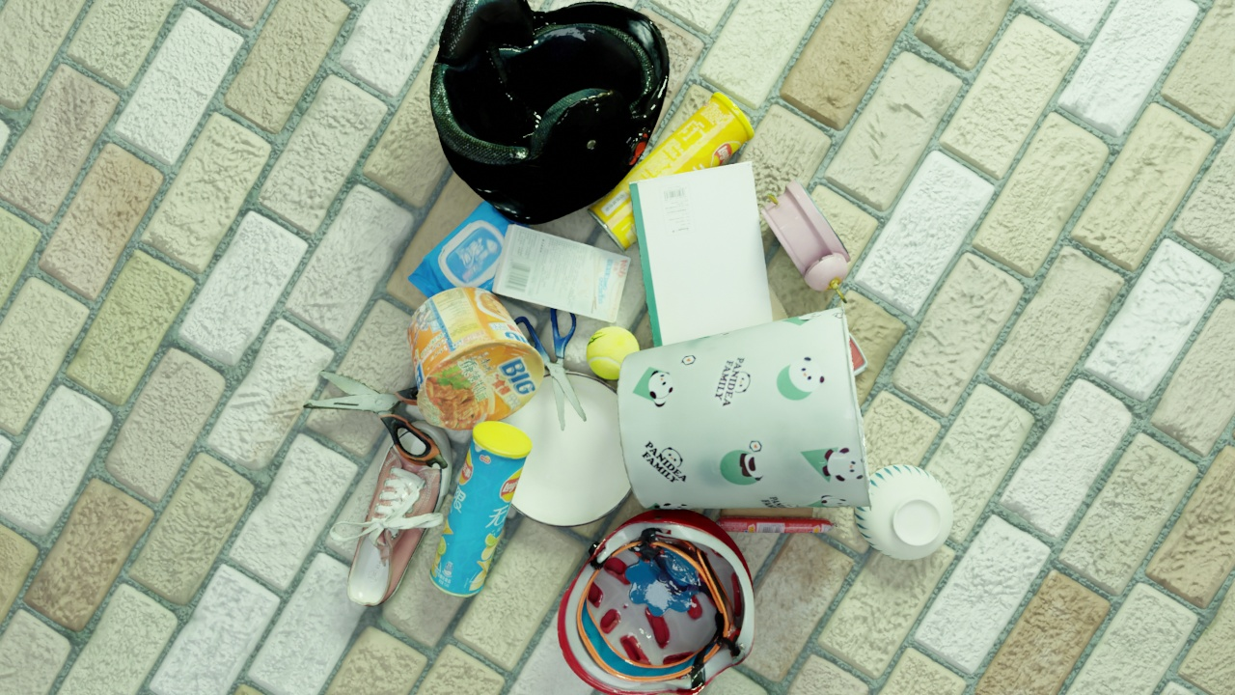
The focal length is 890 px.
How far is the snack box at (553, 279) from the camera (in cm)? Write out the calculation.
Opposite edges: (499, 256), (623, 288)
Real span parallel to the image plane ~ 15.5 cm
Span in pixels = sqrt((623 - 499)**2 + (288 - 256)**2) = 128 px
Depth = focal length * real span / span in pixels = 890 * 15.5 / 128 = 107.8 cm
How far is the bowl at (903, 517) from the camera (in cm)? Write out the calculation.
Opposite edges: (854, 511), (953, 511)
Real span parallel to the image plane ~ 12.0 cm
Span in pixels = 953 - 854 = 99 px
Depth = focal length * real span / span in pixels = 890 * 12.0 / 99 = 107.9 cm
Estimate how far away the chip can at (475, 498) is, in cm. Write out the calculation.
Opposite edges: (506, 422), (453, 596)
Real span parallel to the image plane ~ 21.6 cm
Span in pixels = sqrt((506 - 453)**2 + (596 - 422)**2) = 182 px
Depth = focal length * real span / span in pixels = 890 * 21.6 / 182 = 105.6 cm
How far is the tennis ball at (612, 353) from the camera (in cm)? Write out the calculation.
Opposite edges: (626, 329), (594, 373)
Real span parallel to the image plane ~ 6.7 cm
Span in pixels = sqrt((626 - 594)**2 + (373 - 329)**2) = 54 px
Depth = focal length * real span / span in pixels = 890 * 6.7 / 54 = 110.4 cm
